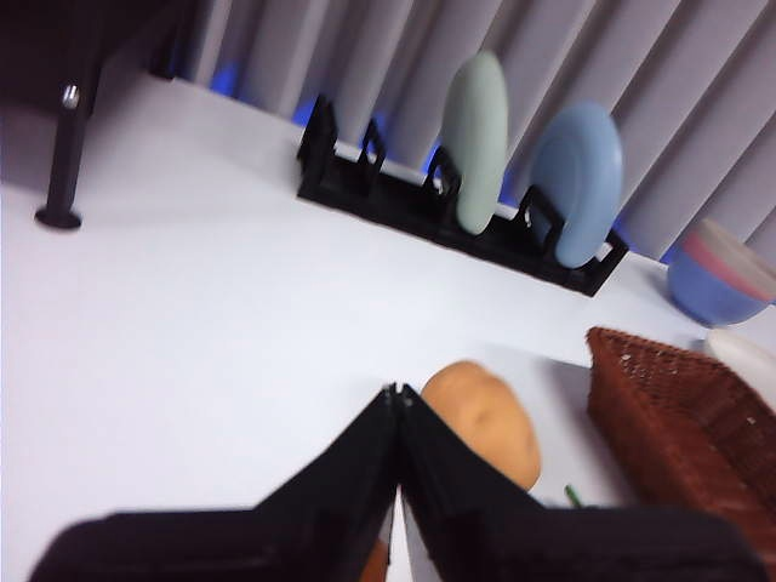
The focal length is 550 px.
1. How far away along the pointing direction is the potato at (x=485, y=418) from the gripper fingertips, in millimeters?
157
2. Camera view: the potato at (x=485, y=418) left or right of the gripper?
right
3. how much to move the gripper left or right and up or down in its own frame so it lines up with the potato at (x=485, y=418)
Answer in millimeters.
right by 51; down by 108
